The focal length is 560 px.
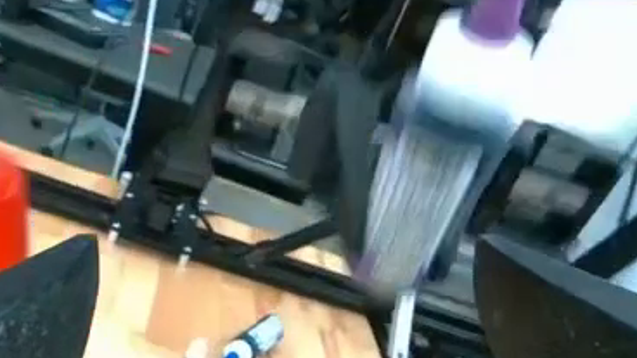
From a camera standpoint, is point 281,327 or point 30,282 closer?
point 30,282

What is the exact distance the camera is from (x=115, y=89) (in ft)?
3.315

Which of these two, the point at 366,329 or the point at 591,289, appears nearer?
the point at 591,289

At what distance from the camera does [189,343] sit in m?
0.629

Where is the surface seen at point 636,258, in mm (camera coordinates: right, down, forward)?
(454, 114, 893)

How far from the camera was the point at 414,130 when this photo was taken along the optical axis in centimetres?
20.4

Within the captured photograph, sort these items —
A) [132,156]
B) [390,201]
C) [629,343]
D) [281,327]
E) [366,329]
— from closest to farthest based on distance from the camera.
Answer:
[629,343]
[390,201]
[281,327]
[366,329]
[132,156]

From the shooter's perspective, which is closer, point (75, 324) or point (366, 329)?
point (75, 324)

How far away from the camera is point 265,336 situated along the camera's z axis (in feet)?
2.175

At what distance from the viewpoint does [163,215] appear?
779 millimetres

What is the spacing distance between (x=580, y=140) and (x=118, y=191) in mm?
725

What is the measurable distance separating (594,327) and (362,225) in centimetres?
13.0

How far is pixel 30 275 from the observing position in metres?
0.076

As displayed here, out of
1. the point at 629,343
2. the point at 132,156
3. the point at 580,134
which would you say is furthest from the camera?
the point at 132,156

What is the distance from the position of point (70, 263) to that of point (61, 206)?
2.423ft

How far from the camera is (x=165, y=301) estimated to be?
26.65 inches

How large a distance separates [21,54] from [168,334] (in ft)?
2.199

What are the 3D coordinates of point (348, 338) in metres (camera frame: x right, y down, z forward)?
(0.037, 0.220, 0.799)

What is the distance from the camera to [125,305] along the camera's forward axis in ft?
2.086

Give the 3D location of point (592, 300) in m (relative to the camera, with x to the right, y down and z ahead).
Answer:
(0.035, 0.016, 0.080)

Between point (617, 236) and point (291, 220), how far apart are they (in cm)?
51.8

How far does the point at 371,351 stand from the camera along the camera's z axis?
2.600ft

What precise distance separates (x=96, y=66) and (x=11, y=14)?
0.212 m
